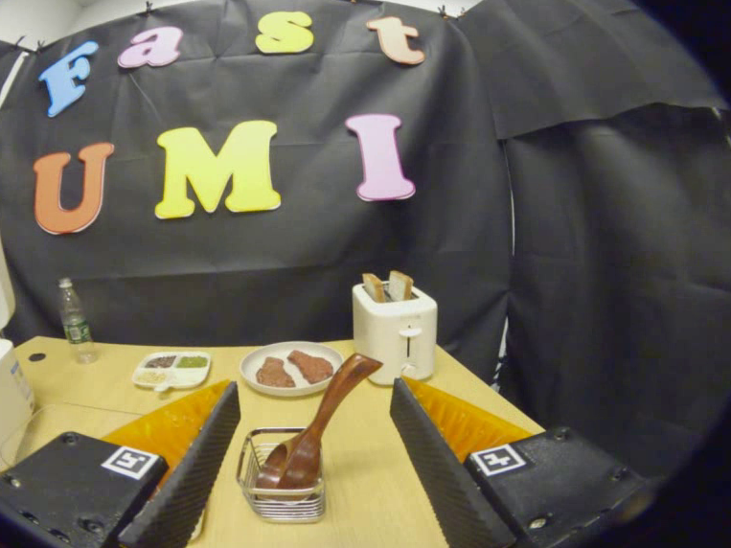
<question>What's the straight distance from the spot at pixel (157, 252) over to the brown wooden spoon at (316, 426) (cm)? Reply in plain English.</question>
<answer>The vector from the spot at pixel (157, 252) to the brown wooden spoon at (316, 426) has a length of 71.3 centimetres.</answer>
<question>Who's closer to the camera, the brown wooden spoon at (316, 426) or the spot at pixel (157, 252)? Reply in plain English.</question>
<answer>Looking at the brown wooden spoon at (316, 426) and the spot at pixel (157, 252), the camera sits closer to the brown wooden spoon at (316, 426).</answer>
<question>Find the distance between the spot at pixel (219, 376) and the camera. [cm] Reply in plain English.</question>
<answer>The depth of the spot at pixel (219, 376) is 52.0 centimetres.</answer>
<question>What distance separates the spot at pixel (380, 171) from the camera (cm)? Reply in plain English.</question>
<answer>The spot at pixel (380, 171) is at a depth of 82.5 centimetres.</answer>
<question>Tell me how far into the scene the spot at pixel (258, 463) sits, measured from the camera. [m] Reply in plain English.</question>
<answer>The camera is separated from the spot at pixel (258, 463) by 0.252 metres.</answer>
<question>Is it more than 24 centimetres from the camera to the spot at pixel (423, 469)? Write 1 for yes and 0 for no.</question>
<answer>0</answer>
